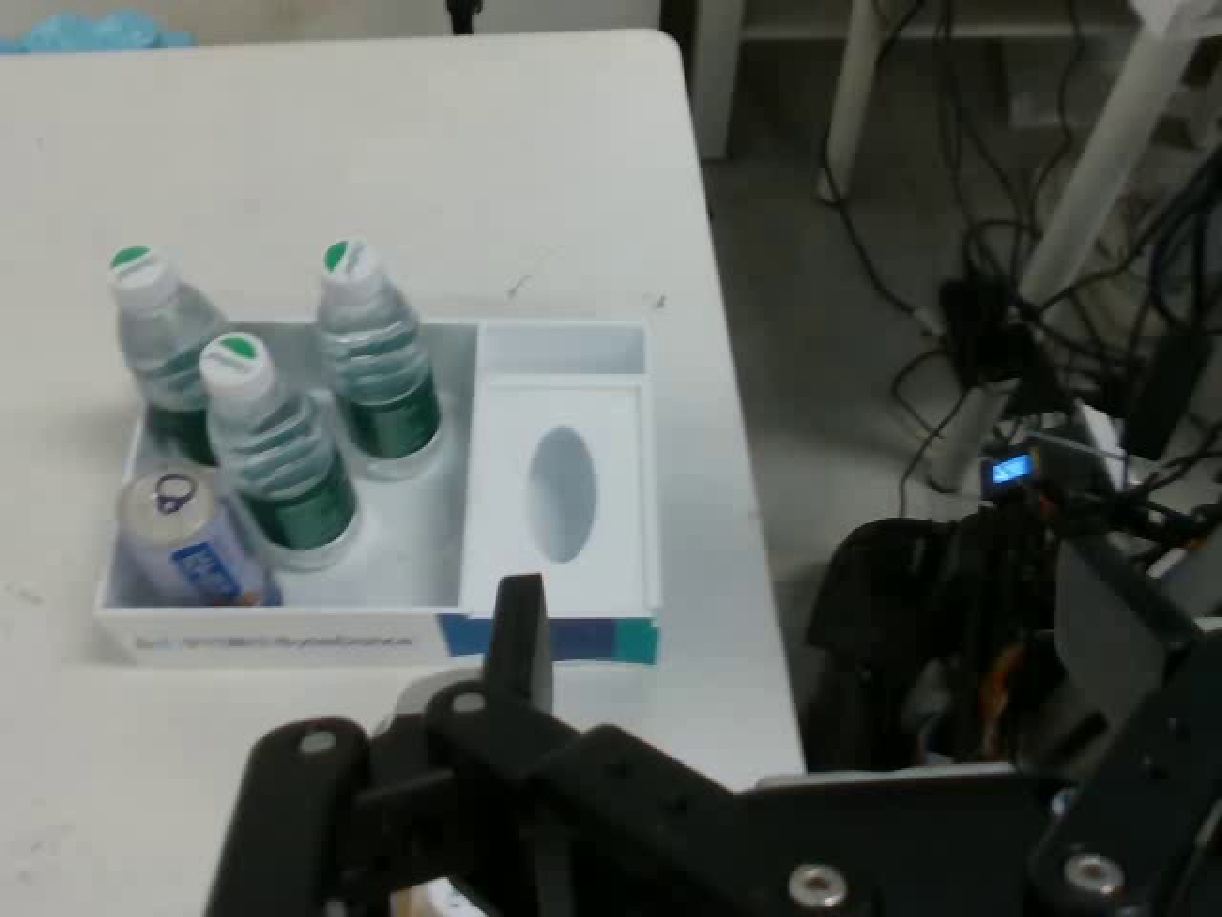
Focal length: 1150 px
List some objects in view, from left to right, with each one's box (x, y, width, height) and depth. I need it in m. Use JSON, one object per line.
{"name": "blue plastic bag", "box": [0, 11, 195, 42], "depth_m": 1.362}
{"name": "white storage box", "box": [95, 321, 566, 344], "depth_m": 0.670}
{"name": "clear plastic water bottle", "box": [109, 246, 120, 218], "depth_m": 0.602}
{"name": "silver blue can", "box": [120, 468, 161, 138], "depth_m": 0.575}
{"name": "clear plastic water bottle", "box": [200, 332, 159, 237], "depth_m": 0.590}
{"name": "clear plastic water bottle", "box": [317, 239, 124, 239], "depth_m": 0.632}

